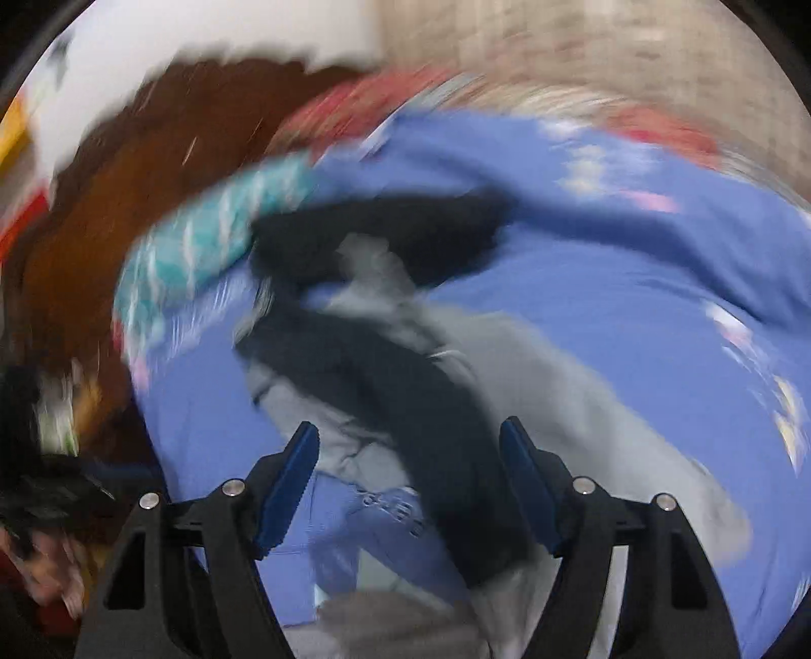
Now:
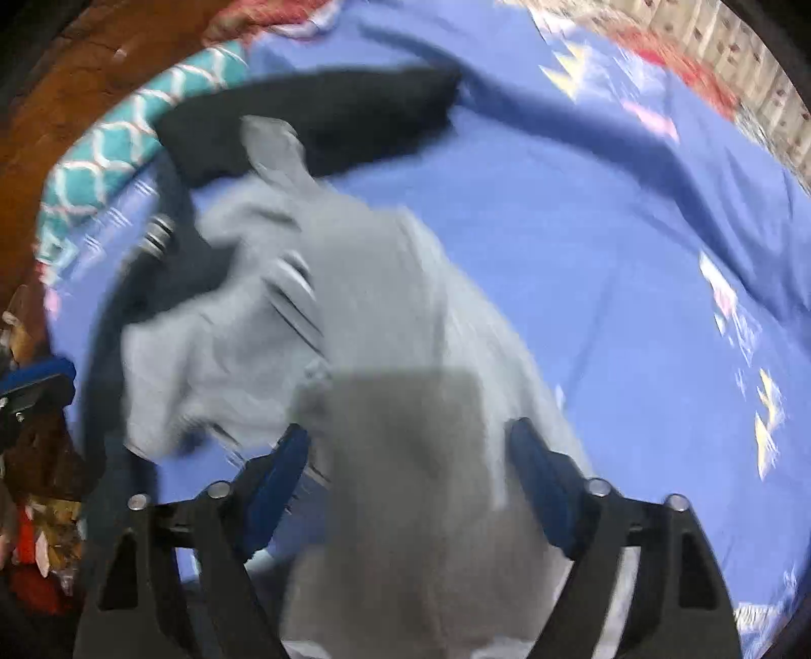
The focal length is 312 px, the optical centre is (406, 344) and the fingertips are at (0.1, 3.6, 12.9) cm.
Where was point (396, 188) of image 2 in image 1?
[473, 297]
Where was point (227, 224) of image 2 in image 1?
[341, 318]
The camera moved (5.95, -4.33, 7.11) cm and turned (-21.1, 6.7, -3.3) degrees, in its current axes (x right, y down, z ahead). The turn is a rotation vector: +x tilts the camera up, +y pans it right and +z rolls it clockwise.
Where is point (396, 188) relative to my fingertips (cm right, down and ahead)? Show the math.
In image 1: (473, 297)
Lens distortion: too large to triangulate
Depth: about 28.2 cm
Right of the camera: about -1.0 cm
Down from the camera: about -15.6 cm
From the fingertips = (right, down, depth) - fingertips = (-1.0, -15.6, 28.2) - (0.1, 3.6, 12.9) = (-1.1, -19.2, 15.3) cm
Would the fingertips close on that exact spot? no
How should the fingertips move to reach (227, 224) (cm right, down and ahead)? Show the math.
In image 1: (341, 318)
Lens distortion: too large to triangulate
Depth: about 24.7 cm
Right of the camera: about -17.2 cm
Down from the camera: about -11.6 cm
From the fingertips = (right, down, depth) - fingertips = (-17.2, -11.6, 24.7) - (0.1, 3.6, 12.9) = (-17.3, -15.2, 11.8) cm
Would the fingertips close on that exact spot? no
